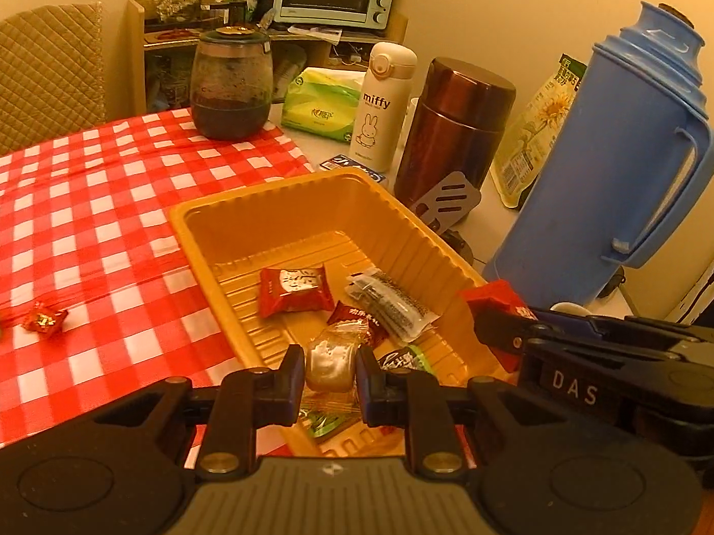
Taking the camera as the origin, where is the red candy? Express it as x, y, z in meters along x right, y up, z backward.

[-0.246, -0.051, -0.258]

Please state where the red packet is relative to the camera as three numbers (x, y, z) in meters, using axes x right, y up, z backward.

[-0.030, -0.024, -0.320]

